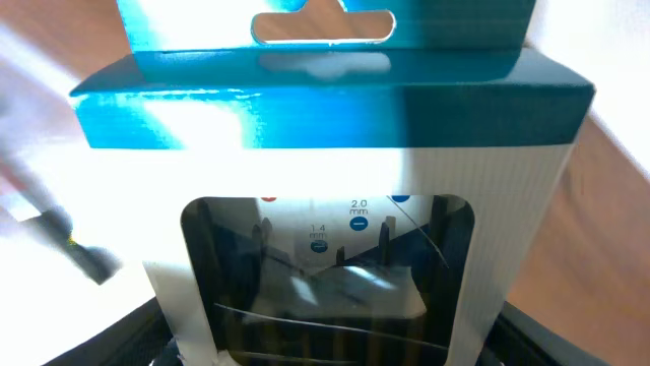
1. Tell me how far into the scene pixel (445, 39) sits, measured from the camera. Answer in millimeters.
60 millimeters.
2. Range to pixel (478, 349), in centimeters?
It's 7.4 centimeters away.
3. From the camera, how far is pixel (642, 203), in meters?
The camera is 0.396 meters from pixel (642, 203).
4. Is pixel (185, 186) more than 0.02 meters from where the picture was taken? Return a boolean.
true
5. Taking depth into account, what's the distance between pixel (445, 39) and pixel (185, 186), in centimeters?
That's roughly 5.4 centimeters.
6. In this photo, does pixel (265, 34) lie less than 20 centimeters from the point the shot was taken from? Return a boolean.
false
